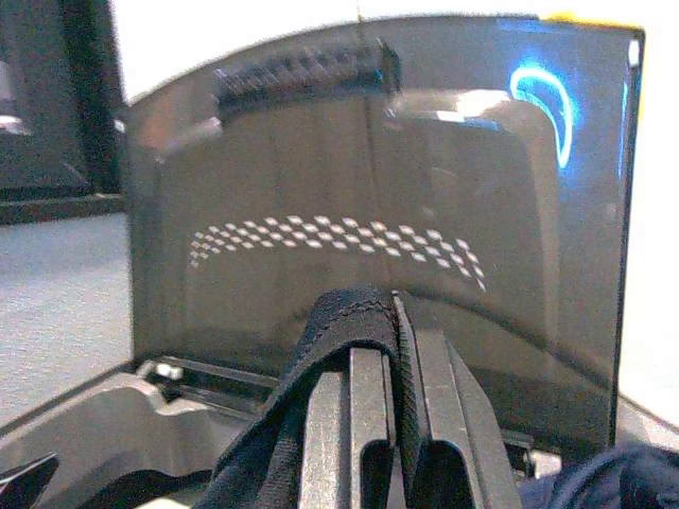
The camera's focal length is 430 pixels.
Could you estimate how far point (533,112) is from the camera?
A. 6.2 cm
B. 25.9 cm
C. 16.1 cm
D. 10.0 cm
B
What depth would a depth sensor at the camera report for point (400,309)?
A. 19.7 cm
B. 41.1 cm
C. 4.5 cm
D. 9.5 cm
D
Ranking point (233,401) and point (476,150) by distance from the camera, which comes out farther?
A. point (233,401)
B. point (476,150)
A
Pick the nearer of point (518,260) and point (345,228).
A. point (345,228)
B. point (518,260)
B
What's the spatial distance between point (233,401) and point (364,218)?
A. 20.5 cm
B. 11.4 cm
A
